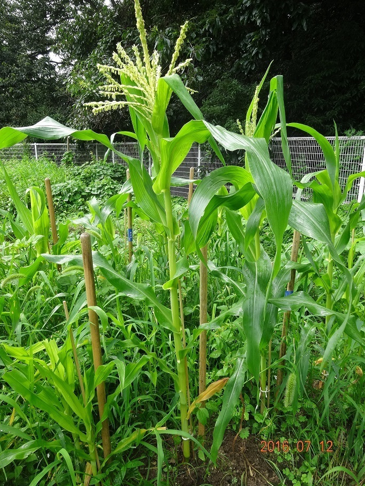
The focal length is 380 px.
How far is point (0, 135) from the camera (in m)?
1.270
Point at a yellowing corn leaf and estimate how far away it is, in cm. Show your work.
Pixel: (207, 394)
Opposite edges: (186, 415), (228, 378)
Apparent size = √((228 - 186)² + (415 - 378)²) = 56 px
Actual size ≈ 21.3 cm
Distance from the camera = focal length · actual size / apparent size = 380 · 21.3 / 56 = 144.5 cm
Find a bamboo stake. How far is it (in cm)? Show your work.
Pixel: (94, 335)
Opposite edges: (85, 233), (107, 455)
Apparent size = √((107 - 85)² + (455 - 233)²) = 223 px
Actual size ≈ 75.3 cm
Distance from the camera = focal length · actual size / apparent size = 380 · 75.3 / 223 = 128.3 cm
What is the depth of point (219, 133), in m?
1.004
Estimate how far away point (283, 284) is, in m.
1.582
